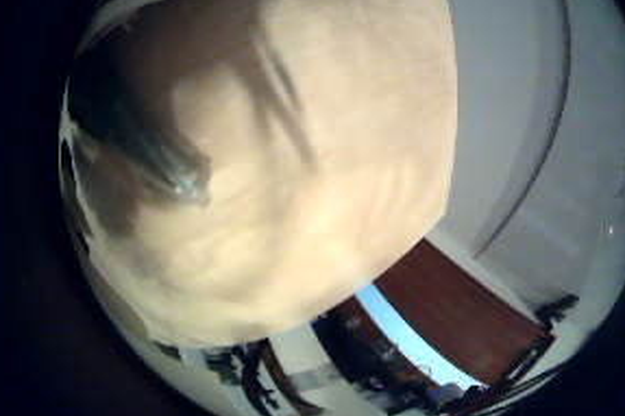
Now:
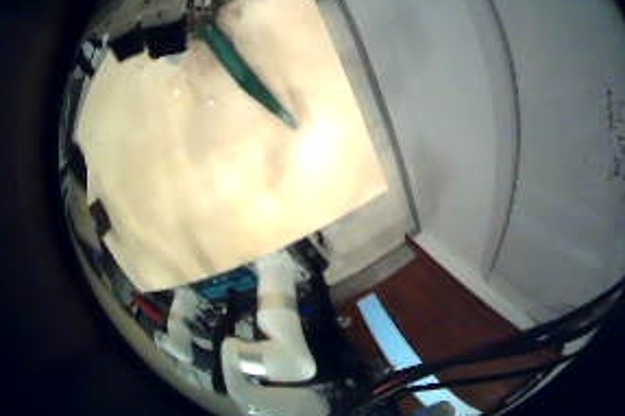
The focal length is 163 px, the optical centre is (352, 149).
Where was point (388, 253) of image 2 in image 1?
hidden
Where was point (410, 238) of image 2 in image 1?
hidden
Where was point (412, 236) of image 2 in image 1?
hidden
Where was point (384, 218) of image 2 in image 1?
hidden
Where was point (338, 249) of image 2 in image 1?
hidden
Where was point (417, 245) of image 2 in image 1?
hidden
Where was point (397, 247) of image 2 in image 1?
hidden
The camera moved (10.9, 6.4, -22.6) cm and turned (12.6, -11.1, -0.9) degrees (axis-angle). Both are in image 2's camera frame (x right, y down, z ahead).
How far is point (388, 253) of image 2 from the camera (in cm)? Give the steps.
Match in image 1: hidden, so can't triangulate
Depth ≈ 151.4 cm
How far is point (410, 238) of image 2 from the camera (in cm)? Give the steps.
Match in image 1: hidden, so can't triangulate
Depth ≈ 145.1 cm
